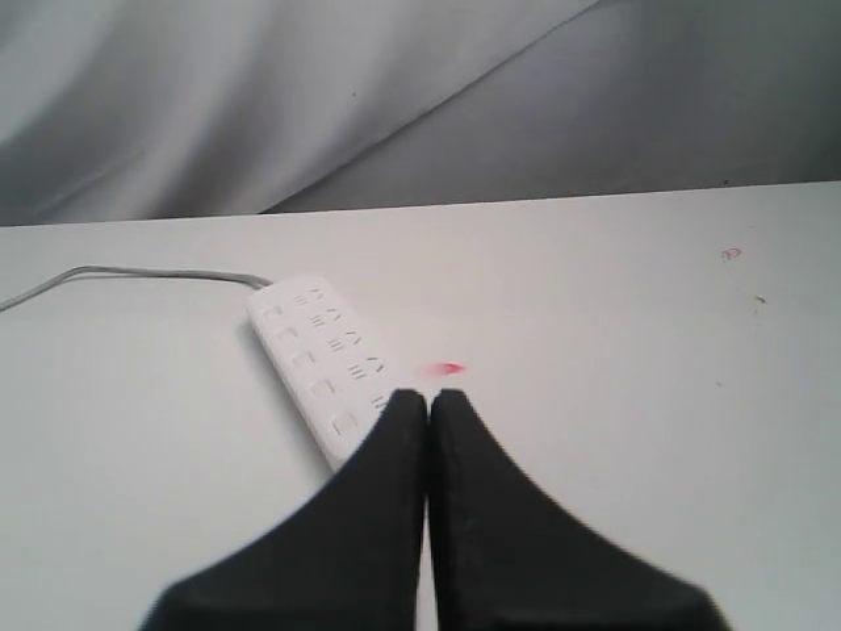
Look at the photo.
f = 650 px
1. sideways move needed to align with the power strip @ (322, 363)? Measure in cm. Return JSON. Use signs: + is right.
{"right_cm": -6.6}
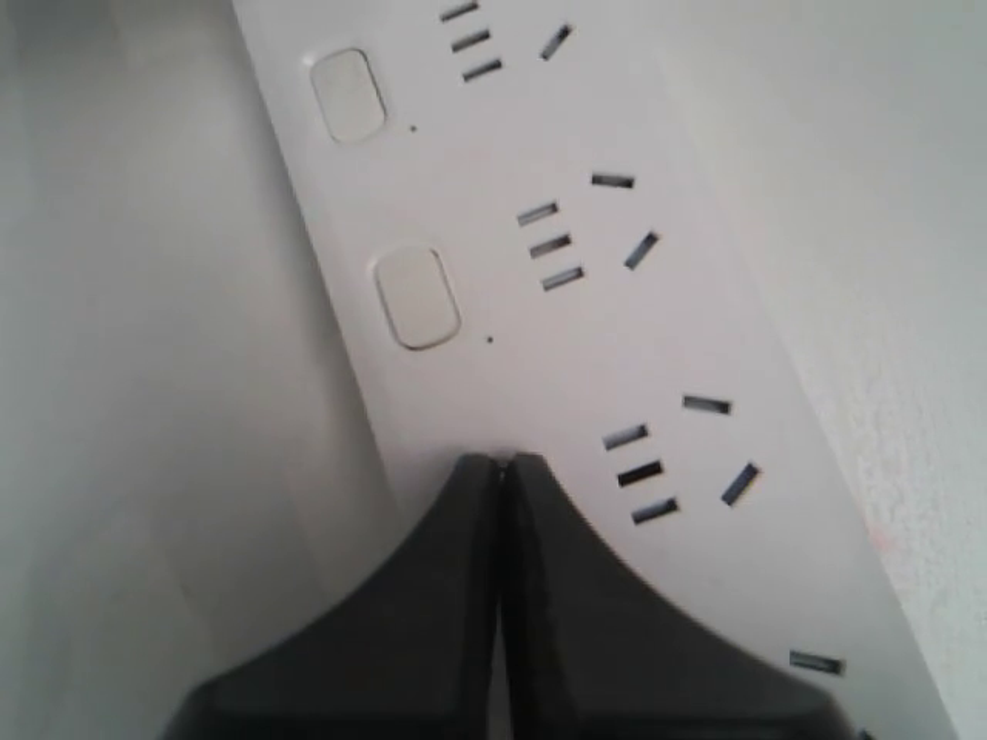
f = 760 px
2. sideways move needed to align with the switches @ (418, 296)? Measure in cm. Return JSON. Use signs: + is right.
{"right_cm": -1.4}
